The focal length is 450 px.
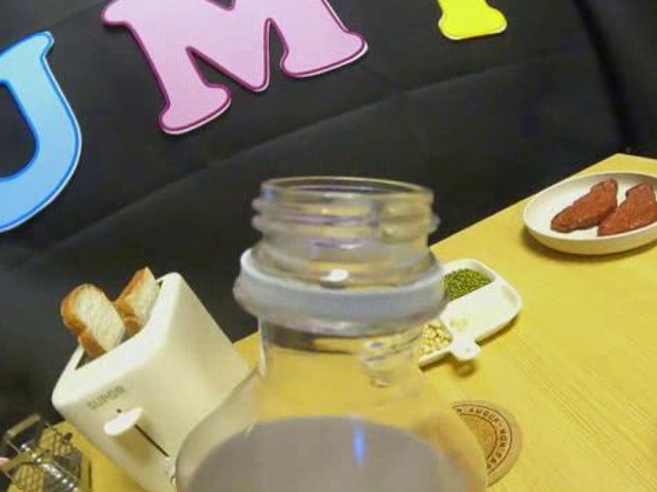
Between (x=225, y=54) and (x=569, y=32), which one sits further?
(x=569, y=32)

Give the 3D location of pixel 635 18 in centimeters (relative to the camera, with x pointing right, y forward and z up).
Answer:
(65.2, 67.3, 59.9)

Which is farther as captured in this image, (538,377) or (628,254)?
(628,254)

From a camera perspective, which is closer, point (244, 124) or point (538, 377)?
point (538, 377)

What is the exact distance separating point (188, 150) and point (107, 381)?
433 mm

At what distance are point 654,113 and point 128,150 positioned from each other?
1040 mm

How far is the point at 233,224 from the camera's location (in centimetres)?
64.8

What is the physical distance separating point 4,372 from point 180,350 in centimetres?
52.1

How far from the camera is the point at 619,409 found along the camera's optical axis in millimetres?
234

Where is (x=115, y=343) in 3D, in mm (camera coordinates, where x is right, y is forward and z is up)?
(-181, 343, -90)

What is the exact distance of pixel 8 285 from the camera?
1.830 feet

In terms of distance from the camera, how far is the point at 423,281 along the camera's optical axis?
76mm

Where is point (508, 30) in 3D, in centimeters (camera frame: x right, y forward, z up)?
(33.9, 72.5, 48.9)

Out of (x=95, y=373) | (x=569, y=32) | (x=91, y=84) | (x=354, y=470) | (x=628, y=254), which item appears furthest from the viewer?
(x=569, y=32)

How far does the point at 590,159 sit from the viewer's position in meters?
0.826

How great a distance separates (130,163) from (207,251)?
0.188 metres

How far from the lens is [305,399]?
0.261 feet

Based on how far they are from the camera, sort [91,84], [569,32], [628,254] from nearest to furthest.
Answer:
[628,254] → [91,84] → [569,32]

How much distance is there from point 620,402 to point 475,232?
395mm

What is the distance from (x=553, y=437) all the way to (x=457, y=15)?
777 millimetres

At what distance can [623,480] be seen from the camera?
0.181 m

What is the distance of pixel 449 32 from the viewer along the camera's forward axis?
0.693m

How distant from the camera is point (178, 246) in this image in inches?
24.80
